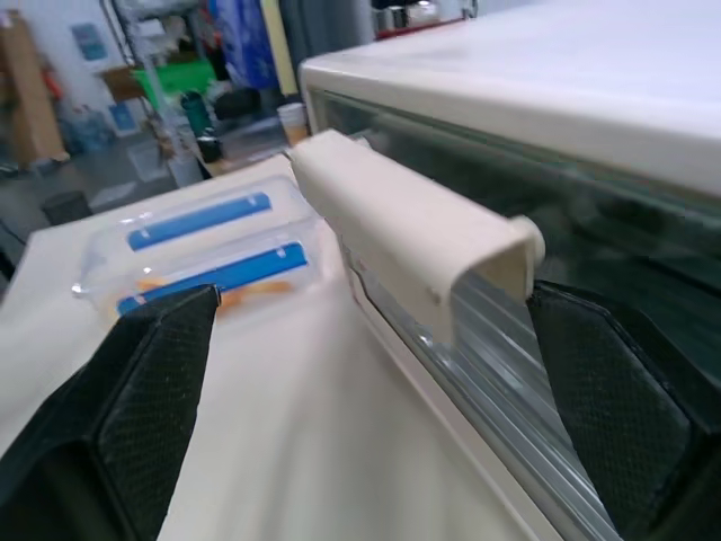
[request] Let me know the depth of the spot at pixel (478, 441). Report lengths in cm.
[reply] 20
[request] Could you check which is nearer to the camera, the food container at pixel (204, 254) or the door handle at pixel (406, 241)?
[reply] door handle
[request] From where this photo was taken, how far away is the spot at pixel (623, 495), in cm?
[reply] 7
